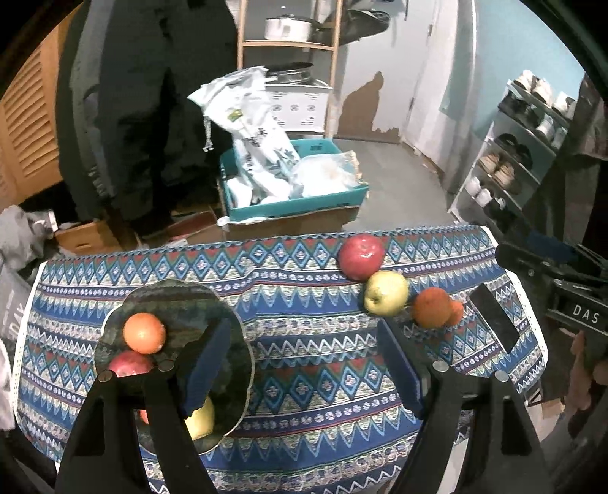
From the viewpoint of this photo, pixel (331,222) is 61.9cm away.
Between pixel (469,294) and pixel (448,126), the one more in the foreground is pixel (469,294).
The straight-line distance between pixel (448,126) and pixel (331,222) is 141.9cm.
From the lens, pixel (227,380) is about 25.6cm away.
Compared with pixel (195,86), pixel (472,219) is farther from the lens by 64.8cm.
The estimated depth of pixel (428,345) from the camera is 32.2cm.
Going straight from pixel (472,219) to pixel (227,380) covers 135.6cm.
